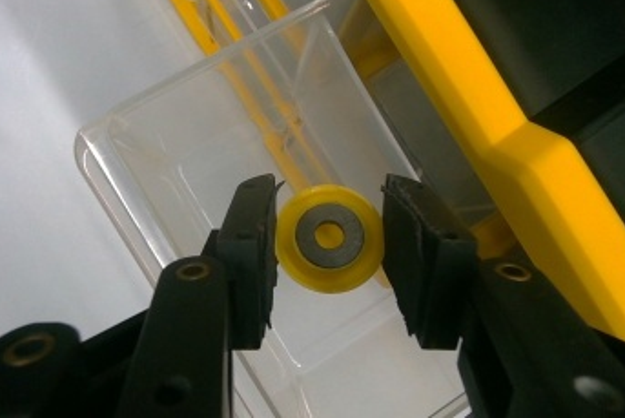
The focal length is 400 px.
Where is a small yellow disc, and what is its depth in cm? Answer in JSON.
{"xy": [354, 247], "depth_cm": 8.8}
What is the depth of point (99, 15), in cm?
38.9
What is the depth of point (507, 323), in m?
0.06
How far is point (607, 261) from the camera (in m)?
0.10
